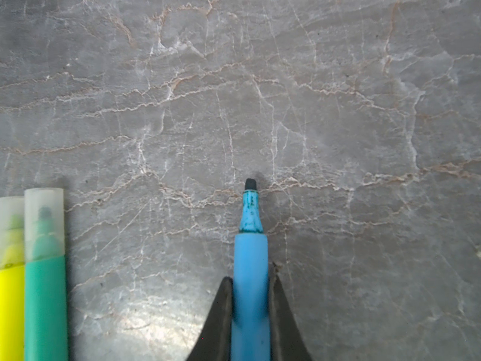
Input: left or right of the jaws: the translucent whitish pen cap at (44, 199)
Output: left
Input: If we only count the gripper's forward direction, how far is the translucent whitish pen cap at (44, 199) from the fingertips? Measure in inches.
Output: 1.2 inches
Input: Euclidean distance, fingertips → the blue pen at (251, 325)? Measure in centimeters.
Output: 1.5 centimeters
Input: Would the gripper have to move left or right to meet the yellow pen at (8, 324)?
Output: left
